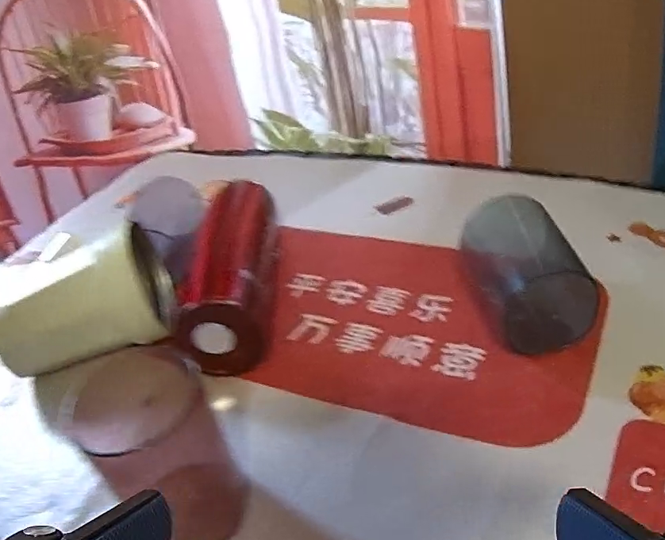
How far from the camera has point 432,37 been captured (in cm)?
75.2

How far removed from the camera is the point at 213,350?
385 millimetres

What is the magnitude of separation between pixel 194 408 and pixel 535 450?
0.182 m

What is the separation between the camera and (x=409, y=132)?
2.772ft

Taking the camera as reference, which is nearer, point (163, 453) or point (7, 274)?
point (163, 453)

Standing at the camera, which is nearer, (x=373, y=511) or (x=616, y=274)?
(x=373, y=511)

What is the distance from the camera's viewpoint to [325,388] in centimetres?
37.1

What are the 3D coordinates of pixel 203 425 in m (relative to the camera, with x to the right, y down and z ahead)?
(-0.060, 0.070, 0.260)

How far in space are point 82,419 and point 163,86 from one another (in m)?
0.800

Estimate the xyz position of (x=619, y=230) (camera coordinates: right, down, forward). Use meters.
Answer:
(0.242, -0.040, 0.460)

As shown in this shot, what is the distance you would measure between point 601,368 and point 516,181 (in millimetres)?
270

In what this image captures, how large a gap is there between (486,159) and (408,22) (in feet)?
0.749

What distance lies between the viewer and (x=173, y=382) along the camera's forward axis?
0.861ft

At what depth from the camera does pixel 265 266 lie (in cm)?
43.5

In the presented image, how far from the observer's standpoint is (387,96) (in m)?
0.824

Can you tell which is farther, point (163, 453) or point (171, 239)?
point (171, 239)

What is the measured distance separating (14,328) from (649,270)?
0.487 m

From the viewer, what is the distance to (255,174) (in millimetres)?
680

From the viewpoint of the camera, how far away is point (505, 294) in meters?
0.340

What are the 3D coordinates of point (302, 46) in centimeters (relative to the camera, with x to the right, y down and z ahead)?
(-4.7, -33.0, 82.4)

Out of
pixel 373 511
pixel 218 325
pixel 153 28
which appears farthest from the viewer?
pixel 153 28

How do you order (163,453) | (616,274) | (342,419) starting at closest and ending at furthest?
(163,453), (342,419), (616,274)

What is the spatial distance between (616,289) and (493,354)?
11.6cm
